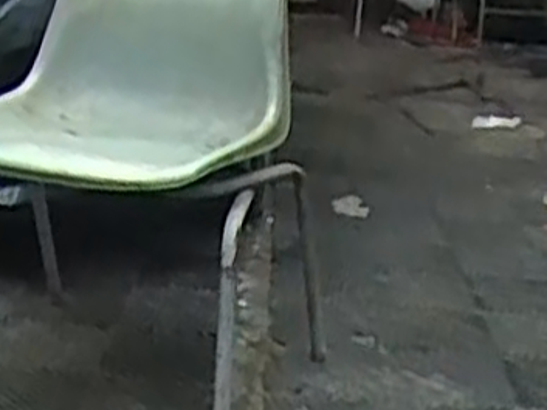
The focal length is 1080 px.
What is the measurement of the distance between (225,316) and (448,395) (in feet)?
1.521

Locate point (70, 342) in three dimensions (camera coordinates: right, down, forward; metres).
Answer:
(-0.359, 0.244, 1.900)

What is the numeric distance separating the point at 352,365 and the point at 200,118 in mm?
491

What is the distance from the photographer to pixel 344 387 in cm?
175.1

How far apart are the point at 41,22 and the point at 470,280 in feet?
3.314

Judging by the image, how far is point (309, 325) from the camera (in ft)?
6.139

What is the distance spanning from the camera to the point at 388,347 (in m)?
1.908

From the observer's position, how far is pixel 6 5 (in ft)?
6.241

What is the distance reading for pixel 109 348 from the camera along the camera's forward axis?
1.910 meters

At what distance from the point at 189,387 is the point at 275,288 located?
415mm

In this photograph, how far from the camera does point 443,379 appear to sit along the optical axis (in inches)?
70.20

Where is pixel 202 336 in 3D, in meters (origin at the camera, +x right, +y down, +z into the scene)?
(-0.129, 0.238, 1.945)

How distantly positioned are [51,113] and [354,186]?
1.067m

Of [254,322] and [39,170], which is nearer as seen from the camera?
[39,170]

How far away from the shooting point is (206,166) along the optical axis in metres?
1.412

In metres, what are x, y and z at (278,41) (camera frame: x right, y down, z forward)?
(0.007, -0.252, 1.659)

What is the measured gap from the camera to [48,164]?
1395 mm

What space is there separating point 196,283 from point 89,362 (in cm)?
25.1

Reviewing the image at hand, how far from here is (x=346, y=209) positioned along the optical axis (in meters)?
2.680

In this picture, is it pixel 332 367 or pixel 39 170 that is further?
pixel 332 367
